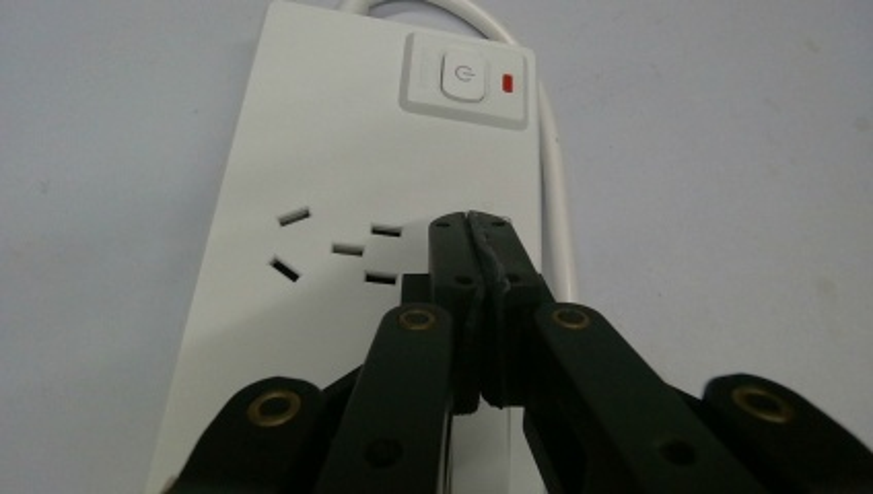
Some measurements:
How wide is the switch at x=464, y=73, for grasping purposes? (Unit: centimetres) 1.2 cm
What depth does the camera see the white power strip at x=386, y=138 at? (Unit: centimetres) 12.4 cm
